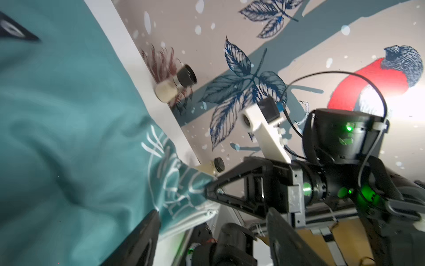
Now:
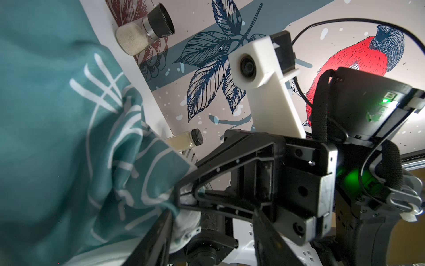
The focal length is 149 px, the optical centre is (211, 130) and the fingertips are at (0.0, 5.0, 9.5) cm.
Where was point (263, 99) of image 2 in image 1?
[259, 137]
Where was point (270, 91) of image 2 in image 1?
[262, 133]
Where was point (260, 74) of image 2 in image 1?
[252, 125]
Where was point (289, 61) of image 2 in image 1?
[274, 113]
